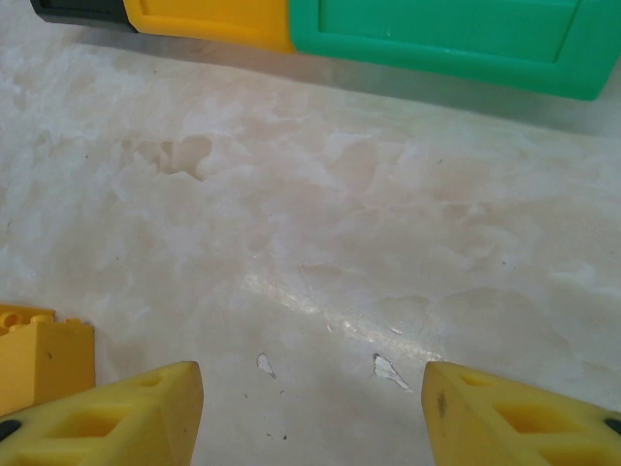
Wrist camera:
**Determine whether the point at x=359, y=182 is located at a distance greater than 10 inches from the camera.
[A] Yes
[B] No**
B

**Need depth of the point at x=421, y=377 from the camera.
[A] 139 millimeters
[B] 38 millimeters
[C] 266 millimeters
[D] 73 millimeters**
A

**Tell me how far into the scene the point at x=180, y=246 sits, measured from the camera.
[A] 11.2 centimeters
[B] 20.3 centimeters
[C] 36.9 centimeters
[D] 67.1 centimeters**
B

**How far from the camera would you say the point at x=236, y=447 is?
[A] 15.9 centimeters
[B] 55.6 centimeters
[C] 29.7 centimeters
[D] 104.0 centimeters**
A

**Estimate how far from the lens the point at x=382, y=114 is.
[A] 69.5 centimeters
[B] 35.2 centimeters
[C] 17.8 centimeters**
C

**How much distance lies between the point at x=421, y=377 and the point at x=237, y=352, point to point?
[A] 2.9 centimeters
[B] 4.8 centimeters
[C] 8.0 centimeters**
C

